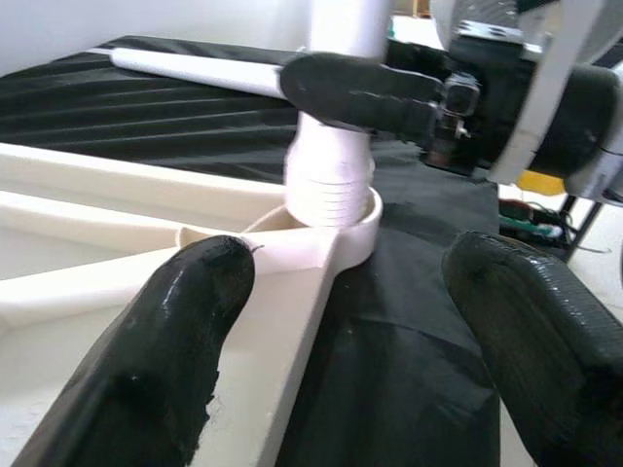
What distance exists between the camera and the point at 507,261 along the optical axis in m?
0.077

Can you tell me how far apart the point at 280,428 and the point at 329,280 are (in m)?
0.099

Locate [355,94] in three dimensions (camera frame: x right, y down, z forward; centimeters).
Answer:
(1.7, -5.9, 16.4)

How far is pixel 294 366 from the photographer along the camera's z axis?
8.25 inches

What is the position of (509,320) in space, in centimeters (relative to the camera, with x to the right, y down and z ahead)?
(3.6, 1.6, 7.2)

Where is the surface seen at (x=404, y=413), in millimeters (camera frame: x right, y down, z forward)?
(49, 97, 210)

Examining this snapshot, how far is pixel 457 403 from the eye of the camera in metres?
0.214

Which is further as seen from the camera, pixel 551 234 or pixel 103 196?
pixel 551 234

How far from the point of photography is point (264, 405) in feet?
0.632

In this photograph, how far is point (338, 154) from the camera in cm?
22.7

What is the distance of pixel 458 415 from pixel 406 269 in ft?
0.357

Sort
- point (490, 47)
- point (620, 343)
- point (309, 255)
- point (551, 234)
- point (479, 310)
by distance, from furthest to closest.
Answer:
1. point (551, 234)
2. point (309, 255)
3. point (490, 47)
4. point (479, 310)
5. point (620, 343)

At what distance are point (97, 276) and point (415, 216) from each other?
0.246 metres

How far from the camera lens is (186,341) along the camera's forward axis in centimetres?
6.4

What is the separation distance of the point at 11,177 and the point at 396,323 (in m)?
0.343

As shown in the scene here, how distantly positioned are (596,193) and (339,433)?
167 millimetres

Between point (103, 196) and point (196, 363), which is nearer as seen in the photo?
point (196, 363)

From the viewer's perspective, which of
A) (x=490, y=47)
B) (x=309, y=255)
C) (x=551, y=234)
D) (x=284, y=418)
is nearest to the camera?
(x=490, y=47)

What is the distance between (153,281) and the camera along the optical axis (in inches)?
2.73

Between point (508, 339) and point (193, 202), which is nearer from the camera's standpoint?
point (508, 339)

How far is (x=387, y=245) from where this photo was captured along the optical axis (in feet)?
1.015

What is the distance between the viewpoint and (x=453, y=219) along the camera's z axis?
0.337m
